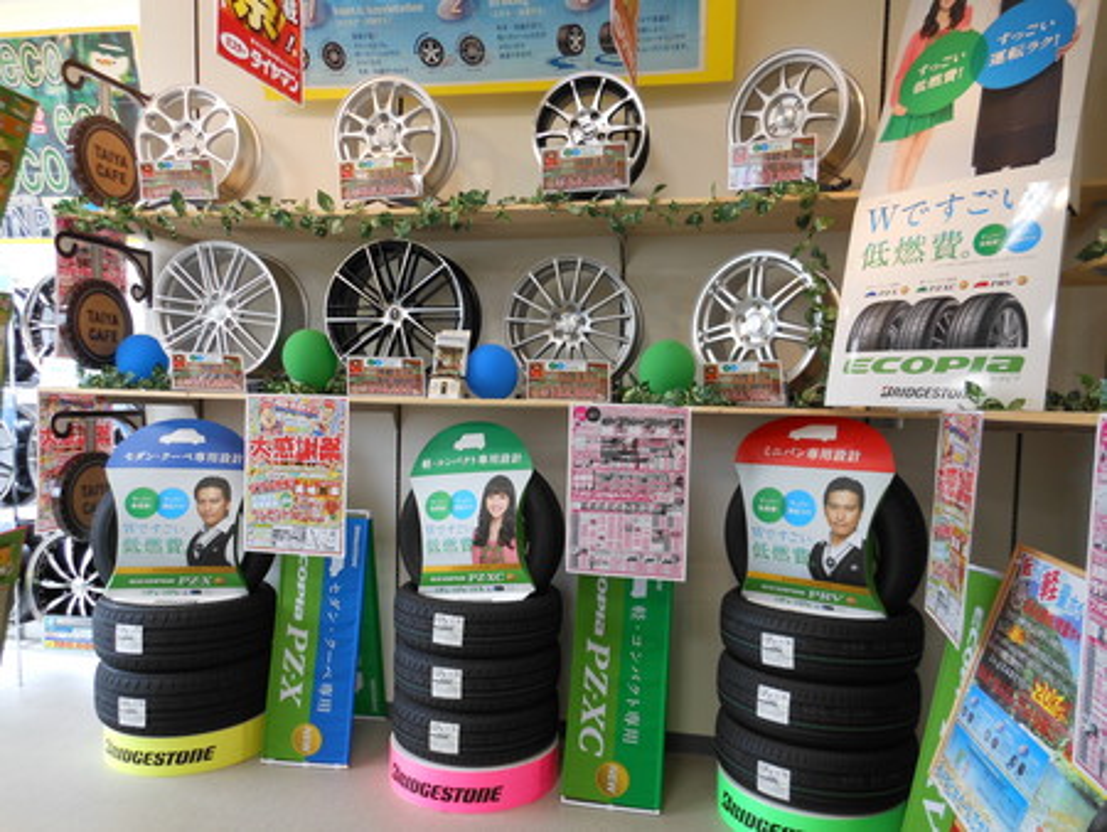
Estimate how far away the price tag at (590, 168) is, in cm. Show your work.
Edge pixels: (540, 172), (629, 165)
Physical size ≈ 28.7 cm
Size in pixels = √((629 − 540)² + (172 − 165)²) = 89 px
Focal length ≈ 800 px
Depth = focal length × physical size ÷ size in pixels = 800 × 28.7 ÷ 89 = 258.0 cm
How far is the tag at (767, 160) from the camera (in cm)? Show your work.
Edge pixels: (727, 168), (817, 158)
Physical size ≈ 26.1 cm
Size in pixels = √((817 − 727)² + (168 − 158)²) = 91 px
Depth = focal length × physical size ÷ size in pixels = 800 × 26.1 ÷ 91 = 229.5 cm
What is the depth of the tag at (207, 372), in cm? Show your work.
Edge pixels: (170, 372), (245, 373)
Physical size ≈ 25.2 cm
Size in pixels = √((245 − 170)² + (373 − 372)²) = 75 px
Depth = focal length × physical size ÷ size in pixels = 800 × 25.2 ÷ 75 = 268.8 cm
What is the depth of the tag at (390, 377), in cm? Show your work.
Edge pixels: (346, 376), (426, 378)
Physical size ≈ 25.4 cm
Size in pixels = √((426 − 346)² + (378 − 376)²) = 80 px
Depth = focal length × physical size ÷ size in pixels = 800 × 25.4 ÷ 80 = 254.0 cm
